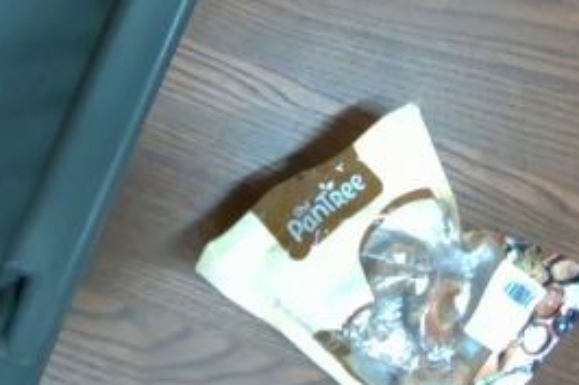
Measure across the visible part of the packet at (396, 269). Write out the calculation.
True span ≈ 19.5 cm
Edge pixels: (293, 177), (523, 383)
Span in the image = √((523 - 293)² + (383 - 177)²) = 309 px
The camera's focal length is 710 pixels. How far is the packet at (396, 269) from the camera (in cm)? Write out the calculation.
Distance from the camera = focal length × true span / span in the image = 710 × 19.5 / 309 = 44.8 cm
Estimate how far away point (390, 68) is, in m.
0.454
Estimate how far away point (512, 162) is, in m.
0.464
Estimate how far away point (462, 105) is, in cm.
46.0
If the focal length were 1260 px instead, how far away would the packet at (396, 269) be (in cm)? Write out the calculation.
Distance from the camera = focal length × true span / span in the image = 1260 × 19.5 / 309 = 79.5 cm
